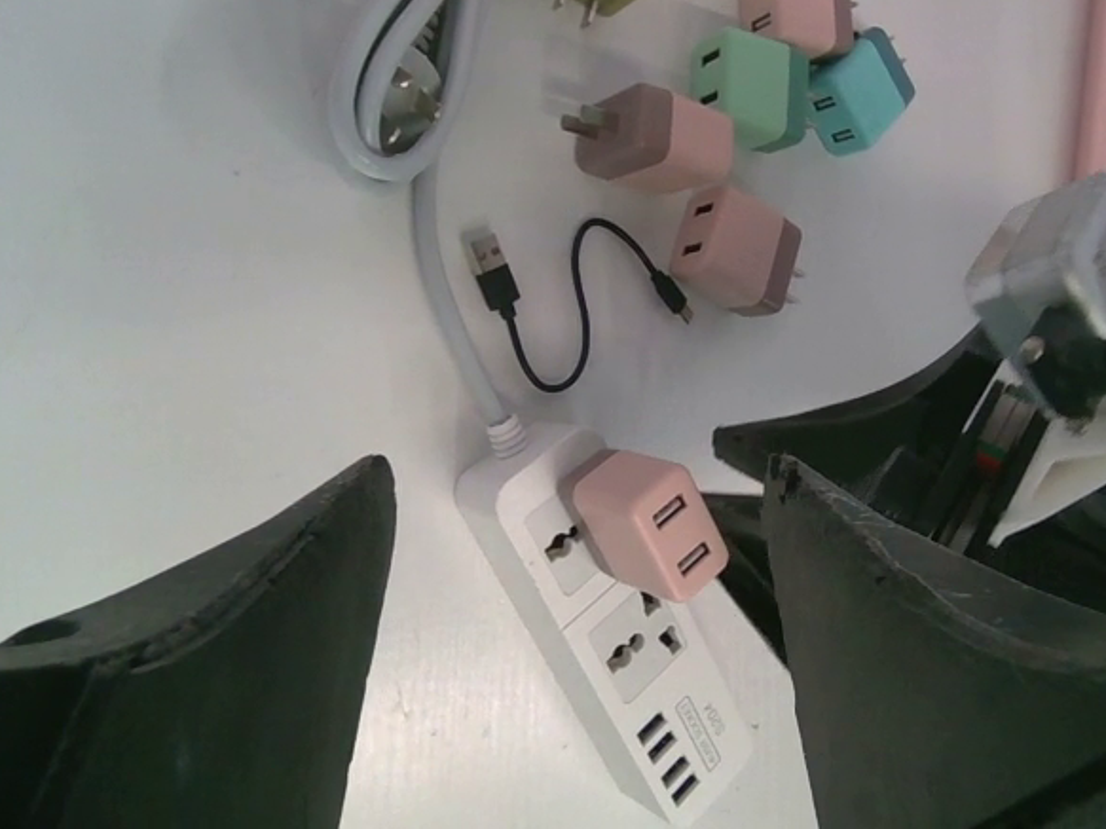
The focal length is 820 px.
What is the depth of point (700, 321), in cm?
34.9
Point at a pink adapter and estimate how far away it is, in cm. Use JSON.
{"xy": [735, 251], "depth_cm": 32.5}
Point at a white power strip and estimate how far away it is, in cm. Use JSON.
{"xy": [630, 659], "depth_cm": 29.3}
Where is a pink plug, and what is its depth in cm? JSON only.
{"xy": [651, 137], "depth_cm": 28.5}
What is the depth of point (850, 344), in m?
0.401
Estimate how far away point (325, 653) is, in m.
0.108
